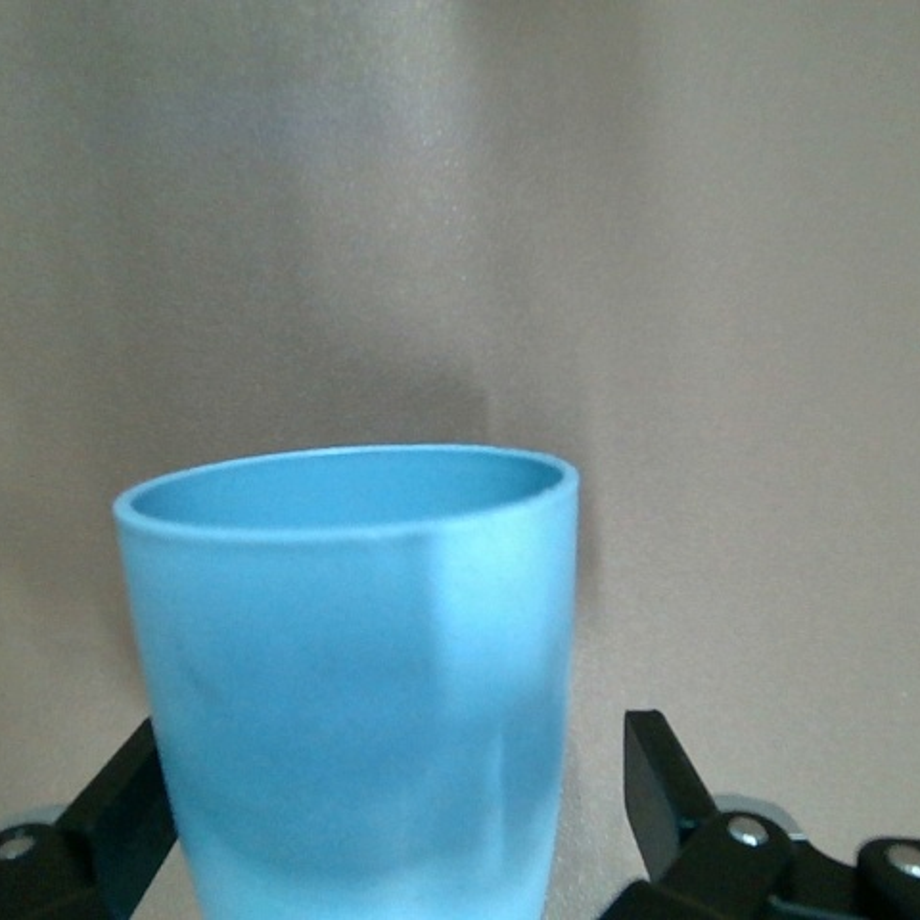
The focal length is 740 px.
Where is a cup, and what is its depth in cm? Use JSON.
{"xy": [351, 612], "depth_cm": 10.2}
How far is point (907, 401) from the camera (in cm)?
18.0
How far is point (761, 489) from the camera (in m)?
0.18
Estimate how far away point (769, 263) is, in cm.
17.3
